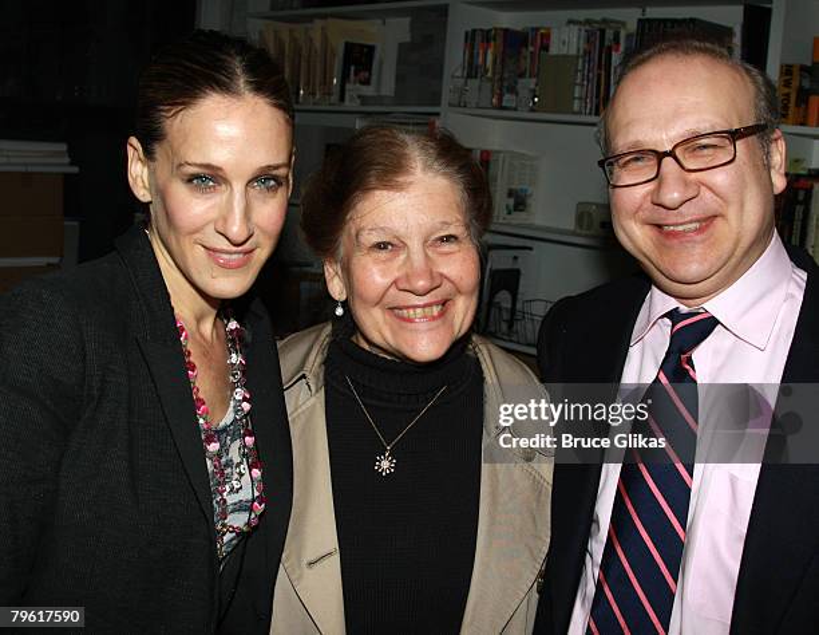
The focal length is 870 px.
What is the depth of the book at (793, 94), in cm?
301.0
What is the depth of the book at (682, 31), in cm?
337.9
